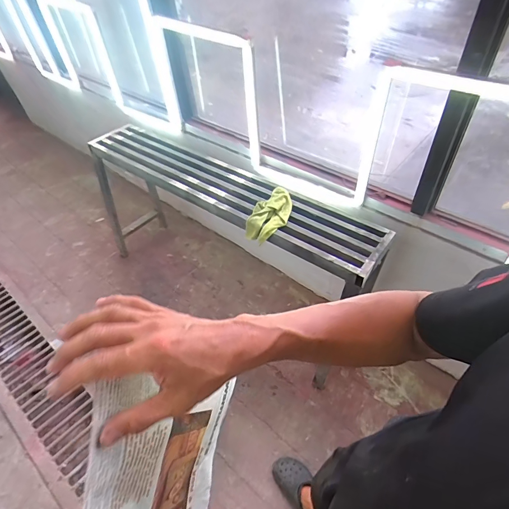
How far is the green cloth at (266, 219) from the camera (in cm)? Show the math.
Edges: (245, 235), (291, 199)
True size ≈ 20.3 cm
Apparent size = sqrt((291 - 245)^2 + (235 - 199)^2) = 58 px
Focal length ≈ 350 px
Depth = focal length * true size / apparent size = 350 * 20.3 / 58 = 122.5 cm
